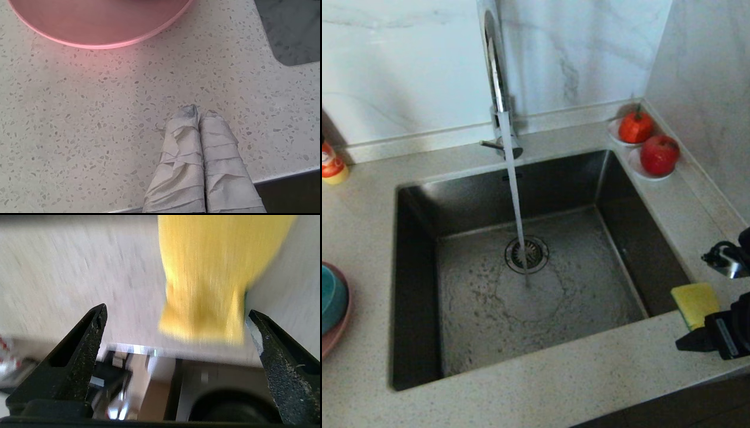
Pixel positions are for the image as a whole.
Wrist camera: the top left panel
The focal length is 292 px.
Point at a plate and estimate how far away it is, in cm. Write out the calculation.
Position in the image: (81, 15)
Edges: (11, 7), (188, 7)
Span in pixels = 188 - 11 = 177 px
Real span ≈ 16.6 cm
Depth = focal length * real span / span in pixels = 292 * 16.6 / 177 = 27.4 cm
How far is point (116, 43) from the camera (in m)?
0.261
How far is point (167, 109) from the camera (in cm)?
27.7
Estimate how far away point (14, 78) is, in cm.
28.8
